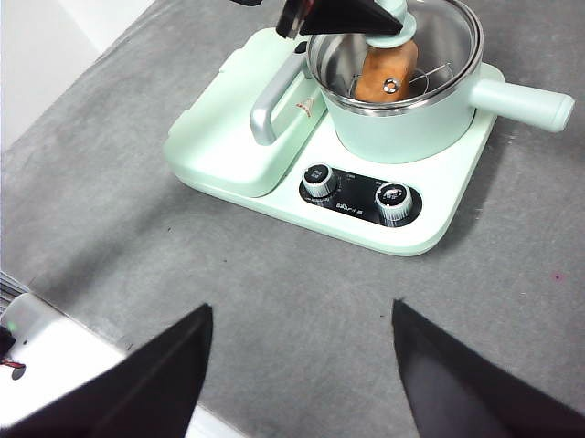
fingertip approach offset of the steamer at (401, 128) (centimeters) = 29
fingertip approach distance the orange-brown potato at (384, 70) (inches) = 13
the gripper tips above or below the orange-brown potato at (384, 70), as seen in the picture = below
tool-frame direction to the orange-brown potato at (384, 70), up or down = up
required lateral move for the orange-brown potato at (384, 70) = right
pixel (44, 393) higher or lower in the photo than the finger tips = lower
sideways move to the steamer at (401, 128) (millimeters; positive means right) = 95
